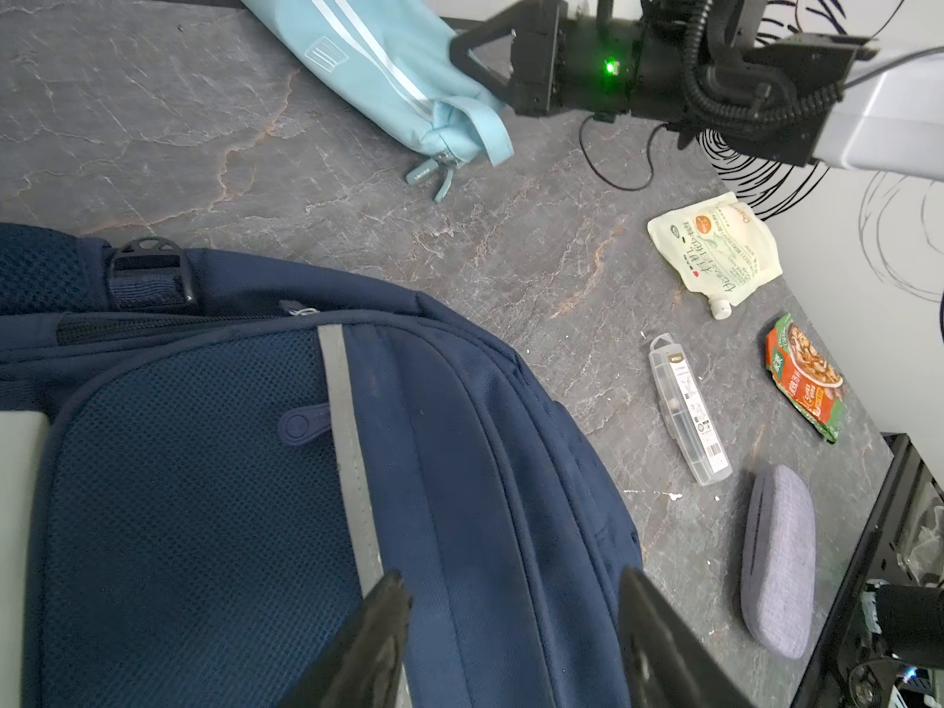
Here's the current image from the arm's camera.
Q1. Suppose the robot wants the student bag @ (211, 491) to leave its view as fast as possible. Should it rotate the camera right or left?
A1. right

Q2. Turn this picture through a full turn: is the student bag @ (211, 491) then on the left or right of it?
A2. left

